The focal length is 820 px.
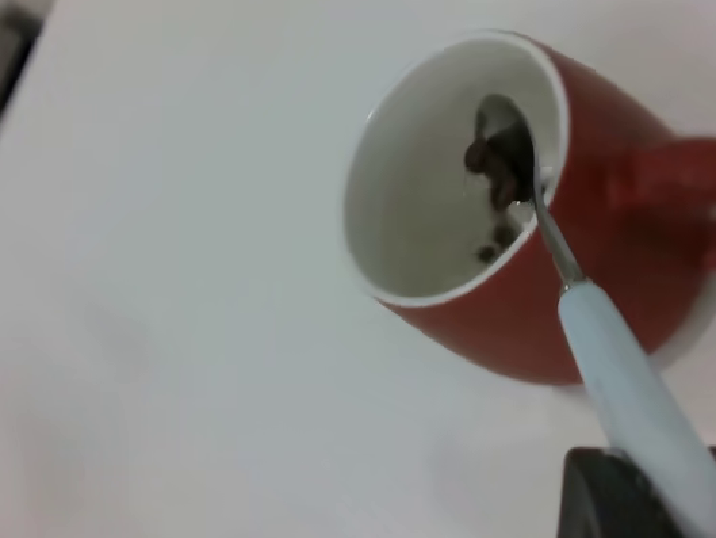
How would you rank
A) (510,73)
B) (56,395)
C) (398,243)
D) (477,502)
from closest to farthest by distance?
1. (510,73)
2. (398,243)
3. (477,502)
4. (56,395)

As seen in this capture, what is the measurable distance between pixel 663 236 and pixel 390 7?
22.0 centimetres

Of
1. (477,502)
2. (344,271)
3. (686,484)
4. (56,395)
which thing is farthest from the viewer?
(56,395)

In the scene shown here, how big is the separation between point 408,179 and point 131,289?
10.80 inches

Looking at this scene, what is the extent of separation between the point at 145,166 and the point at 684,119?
1.095 ft

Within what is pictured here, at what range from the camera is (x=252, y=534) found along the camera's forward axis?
343 millimetres

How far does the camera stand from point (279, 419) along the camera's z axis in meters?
0.356

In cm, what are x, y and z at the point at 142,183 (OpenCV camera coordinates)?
(-13.2, -5.2, 50.4)

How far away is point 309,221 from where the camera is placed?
1.265ft

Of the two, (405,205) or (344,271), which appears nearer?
(405,205)

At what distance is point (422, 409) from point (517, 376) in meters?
0.069

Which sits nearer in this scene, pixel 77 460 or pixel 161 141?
pixel 77 460

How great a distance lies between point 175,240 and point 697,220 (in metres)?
0.310

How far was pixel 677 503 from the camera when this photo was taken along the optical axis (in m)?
0.109

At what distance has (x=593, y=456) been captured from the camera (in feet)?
0.396

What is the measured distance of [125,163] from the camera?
0.527 metres

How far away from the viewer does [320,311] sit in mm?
361

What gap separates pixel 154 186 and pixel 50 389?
0.140 metres

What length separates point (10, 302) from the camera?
579 mm

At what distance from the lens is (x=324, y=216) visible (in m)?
0.380

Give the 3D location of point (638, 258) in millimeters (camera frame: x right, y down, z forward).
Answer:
(71, -3, 213)

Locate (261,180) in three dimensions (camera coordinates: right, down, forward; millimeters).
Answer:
(-49, -45, 421)

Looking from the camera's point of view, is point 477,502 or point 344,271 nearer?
point 477,502
